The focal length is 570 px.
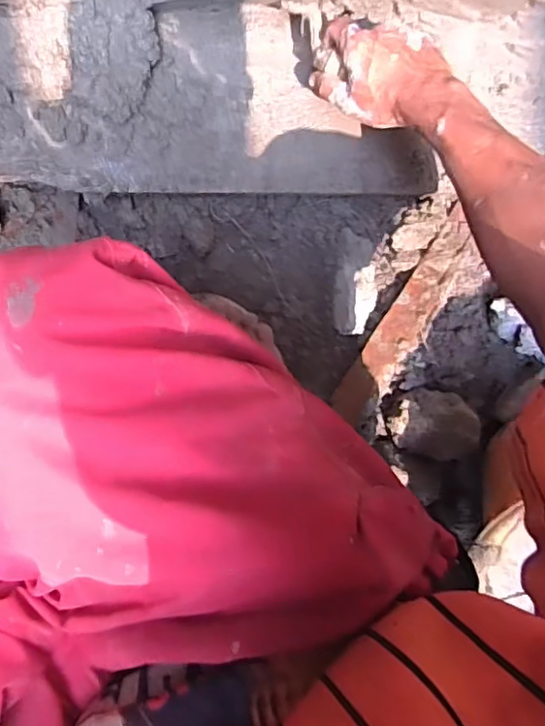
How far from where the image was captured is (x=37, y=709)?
1.093 ft

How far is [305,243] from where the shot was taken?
26.01 inches

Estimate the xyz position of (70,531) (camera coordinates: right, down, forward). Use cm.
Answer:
(-8.9, 7.3, 24.2)

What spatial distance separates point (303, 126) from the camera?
1.961ft

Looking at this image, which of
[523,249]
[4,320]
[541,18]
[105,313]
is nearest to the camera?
[4,320]

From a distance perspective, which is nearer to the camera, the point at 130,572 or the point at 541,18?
the point at 130,572

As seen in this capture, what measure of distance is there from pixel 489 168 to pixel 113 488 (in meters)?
0.340

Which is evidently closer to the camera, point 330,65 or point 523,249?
point 523,249

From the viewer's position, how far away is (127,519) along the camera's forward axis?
24.7 cm

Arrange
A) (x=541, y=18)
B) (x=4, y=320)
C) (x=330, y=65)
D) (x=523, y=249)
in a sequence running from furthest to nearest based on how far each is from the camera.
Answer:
(x=541, y=18)
(x=330, y=65)
(x=523, y=249)
(x=4, y=320)

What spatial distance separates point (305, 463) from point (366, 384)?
1.058 feet

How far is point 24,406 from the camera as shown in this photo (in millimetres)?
217

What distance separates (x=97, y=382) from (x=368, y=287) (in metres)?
0.485

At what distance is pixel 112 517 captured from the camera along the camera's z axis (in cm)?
24.5

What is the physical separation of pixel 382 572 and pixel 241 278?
41.0 cm

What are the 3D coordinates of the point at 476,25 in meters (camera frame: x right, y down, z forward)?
(0.206, -0.352, 0.613)

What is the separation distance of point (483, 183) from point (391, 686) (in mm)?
326

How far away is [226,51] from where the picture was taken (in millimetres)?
566

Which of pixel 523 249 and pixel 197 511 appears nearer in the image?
pixel 197 511

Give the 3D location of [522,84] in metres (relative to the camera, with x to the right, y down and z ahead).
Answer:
(0.261, -0.301, 0.644)

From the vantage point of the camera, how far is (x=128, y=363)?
0.245 metres

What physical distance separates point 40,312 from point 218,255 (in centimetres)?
43.9

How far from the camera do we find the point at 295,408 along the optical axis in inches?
13.17
